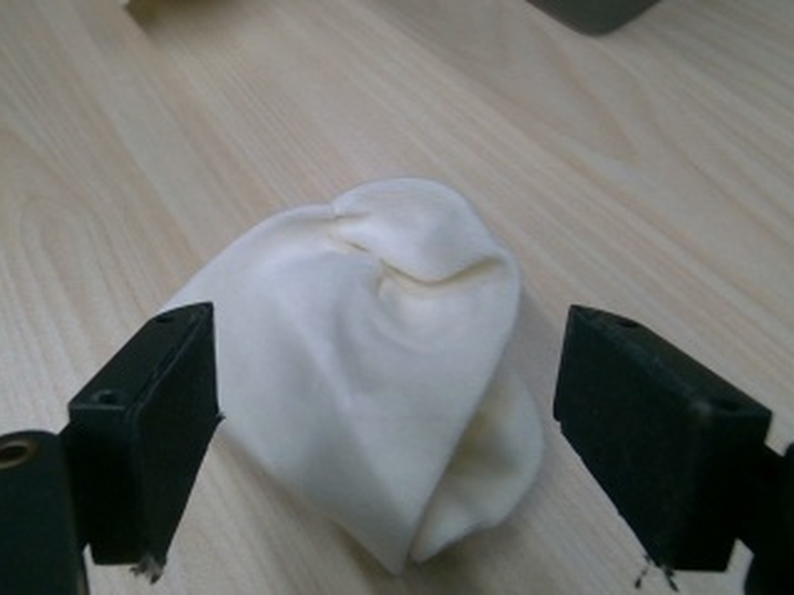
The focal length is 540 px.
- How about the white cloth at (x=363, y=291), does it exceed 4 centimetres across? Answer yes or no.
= yes
